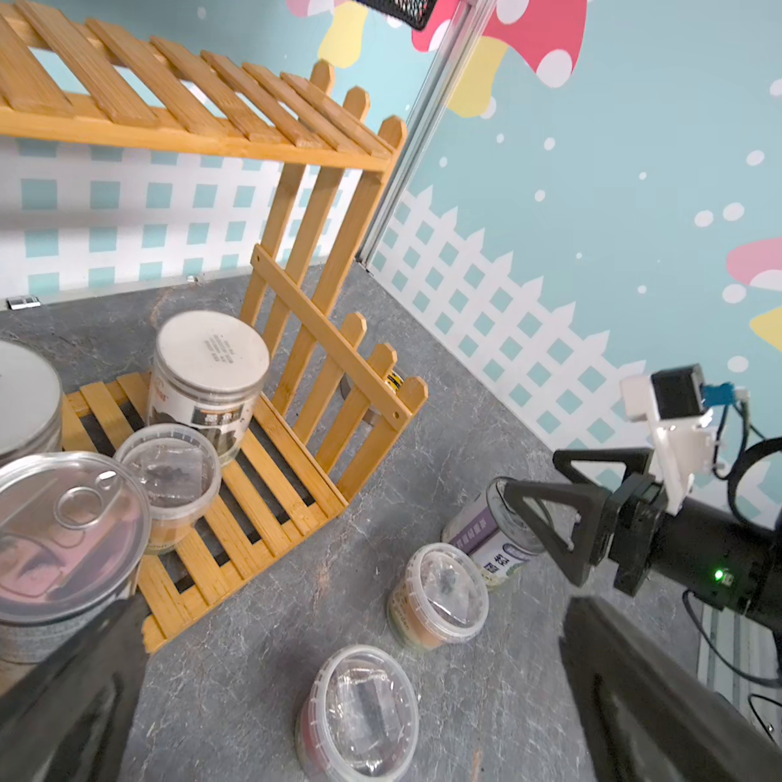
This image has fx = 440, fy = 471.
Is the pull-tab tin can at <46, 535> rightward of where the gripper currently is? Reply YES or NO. NO
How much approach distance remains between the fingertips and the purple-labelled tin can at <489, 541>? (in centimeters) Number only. 23.3
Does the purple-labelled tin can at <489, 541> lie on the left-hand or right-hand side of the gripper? right
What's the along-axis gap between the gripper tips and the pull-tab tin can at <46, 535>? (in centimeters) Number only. 7.8
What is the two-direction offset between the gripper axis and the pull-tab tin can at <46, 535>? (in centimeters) 13.1 left, 5.4 down
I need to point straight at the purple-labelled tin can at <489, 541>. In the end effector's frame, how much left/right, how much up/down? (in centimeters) 12.8 right, 21.8 down
